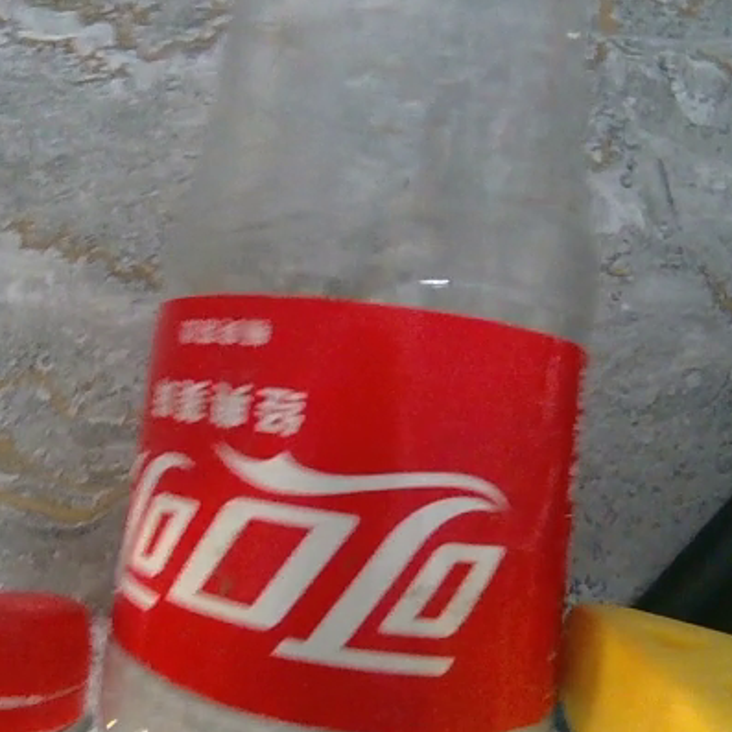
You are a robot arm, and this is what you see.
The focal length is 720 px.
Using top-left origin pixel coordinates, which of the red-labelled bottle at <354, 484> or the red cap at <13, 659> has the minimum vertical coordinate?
The red-labelled bottle.
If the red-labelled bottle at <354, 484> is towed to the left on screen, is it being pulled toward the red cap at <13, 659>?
Yes.
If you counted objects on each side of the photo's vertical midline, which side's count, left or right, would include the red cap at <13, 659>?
Left.
